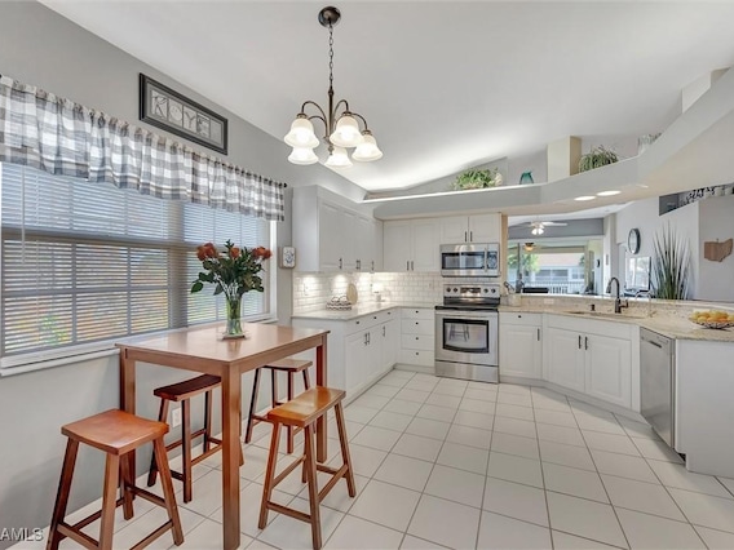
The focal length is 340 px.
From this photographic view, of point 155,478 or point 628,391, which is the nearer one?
point 155,478

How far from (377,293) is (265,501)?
3676 mm

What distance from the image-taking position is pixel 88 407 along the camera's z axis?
192cm

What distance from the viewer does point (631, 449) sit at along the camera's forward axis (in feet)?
8.52

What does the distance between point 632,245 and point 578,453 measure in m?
5.89

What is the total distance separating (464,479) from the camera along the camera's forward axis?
222 cm

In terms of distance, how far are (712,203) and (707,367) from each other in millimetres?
3427

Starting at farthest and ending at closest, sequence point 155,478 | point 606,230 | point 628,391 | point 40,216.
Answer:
point 606,230
point 628,391
point 155,478
point 40,216

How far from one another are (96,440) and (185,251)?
1443 mm

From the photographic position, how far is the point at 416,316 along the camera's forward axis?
184 inches

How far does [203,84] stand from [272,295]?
185cm

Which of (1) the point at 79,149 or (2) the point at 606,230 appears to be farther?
(2) the point at 606,230

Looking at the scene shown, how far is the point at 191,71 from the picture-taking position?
2.35 m

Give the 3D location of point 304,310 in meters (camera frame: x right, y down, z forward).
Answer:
(-0.70, 0.40, 3.79)

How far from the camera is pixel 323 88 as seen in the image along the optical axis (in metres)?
2.70

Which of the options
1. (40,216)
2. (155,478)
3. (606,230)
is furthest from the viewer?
(606,230)

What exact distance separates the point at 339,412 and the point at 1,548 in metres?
1.70

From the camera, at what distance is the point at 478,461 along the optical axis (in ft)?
7.98

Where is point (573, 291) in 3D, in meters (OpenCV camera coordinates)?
(6.02, 0.47, 9.88)

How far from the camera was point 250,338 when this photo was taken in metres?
2.20

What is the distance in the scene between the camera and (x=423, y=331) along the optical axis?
4.61 meters

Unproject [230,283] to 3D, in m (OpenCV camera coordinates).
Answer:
(-0.88, 0.05, 2.18)

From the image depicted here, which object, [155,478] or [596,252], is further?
[596,252]
